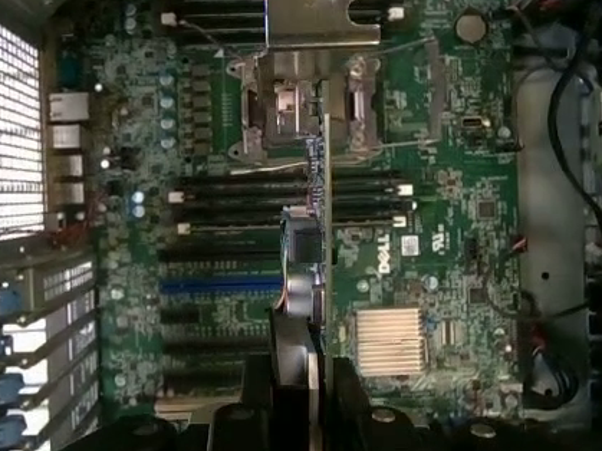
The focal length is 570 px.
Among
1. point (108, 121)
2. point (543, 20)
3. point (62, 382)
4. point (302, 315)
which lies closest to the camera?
point (302, 315)

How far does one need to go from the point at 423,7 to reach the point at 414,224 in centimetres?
14.6

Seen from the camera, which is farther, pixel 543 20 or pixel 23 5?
pixel 543 20

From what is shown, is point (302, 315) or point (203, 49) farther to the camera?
point (203, 49)

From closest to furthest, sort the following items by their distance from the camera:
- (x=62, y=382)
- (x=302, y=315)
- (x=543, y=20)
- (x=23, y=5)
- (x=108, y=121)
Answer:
(x=302, y=315)
(x=23, y=5)
(x=62, y=382)
(x=108, y=121)
(x=543, y=20)

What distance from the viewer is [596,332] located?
34.7 cm

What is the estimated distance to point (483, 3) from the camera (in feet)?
1.256

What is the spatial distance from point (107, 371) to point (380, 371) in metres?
0.183

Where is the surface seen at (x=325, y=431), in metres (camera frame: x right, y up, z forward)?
(0.005, -0.046, 0.129)

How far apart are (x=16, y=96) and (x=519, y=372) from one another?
14.21 inches

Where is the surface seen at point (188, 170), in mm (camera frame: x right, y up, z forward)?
(-75, 37, 373)

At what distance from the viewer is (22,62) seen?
29.9 centimetres

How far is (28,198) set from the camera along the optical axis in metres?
0.305

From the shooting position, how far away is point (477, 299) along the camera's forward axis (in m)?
0.393

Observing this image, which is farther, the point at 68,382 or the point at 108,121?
the point at 108,121

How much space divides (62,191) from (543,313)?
0.338m

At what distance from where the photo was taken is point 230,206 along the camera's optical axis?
0.374 meters

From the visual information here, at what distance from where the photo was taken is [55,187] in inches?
13.57

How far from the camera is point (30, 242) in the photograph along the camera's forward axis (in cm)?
30.5

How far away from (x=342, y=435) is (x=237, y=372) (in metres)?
0.271

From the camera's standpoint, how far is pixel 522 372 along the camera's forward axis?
398 millimetres

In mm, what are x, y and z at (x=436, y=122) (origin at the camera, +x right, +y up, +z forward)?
(90, 69, 383)

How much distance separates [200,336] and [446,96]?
0.757 ft
